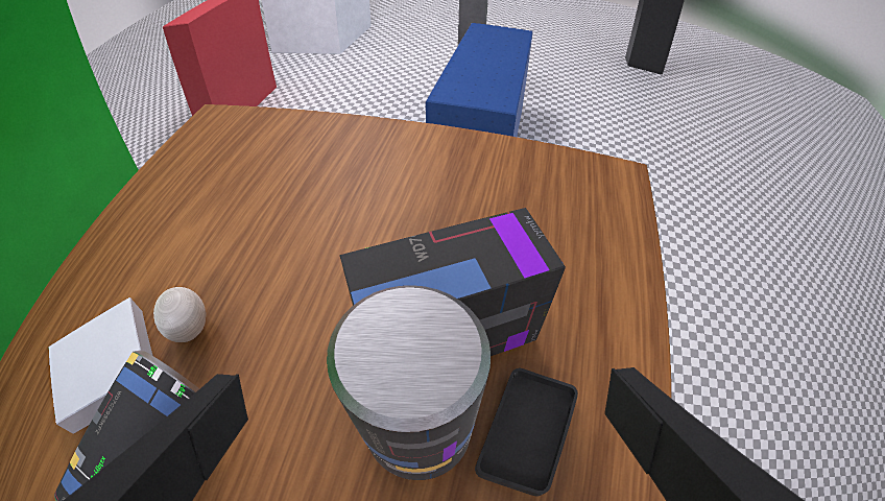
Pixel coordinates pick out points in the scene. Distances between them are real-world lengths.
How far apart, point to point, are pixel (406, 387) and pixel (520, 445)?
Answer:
136 mm
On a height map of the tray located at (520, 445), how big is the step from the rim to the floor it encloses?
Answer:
8 mm
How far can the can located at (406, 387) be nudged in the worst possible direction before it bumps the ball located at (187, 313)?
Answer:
144 mm
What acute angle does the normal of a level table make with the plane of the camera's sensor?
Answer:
50°
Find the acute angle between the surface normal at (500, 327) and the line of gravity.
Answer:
90°
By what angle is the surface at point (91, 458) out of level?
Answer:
2°
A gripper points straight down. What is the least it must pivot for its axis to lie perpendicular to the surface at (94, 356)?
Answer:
0°
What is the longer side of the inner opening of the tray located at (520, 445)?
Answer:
74 mm
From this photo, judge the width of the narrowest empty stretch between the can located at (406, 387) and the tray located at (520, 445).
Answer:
9 mm
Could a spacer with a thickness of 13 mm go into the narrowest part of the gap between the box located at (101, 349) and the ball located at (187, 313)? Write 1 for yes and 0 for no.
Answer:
1
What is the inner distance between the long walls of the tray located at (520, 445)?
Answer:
44 mm
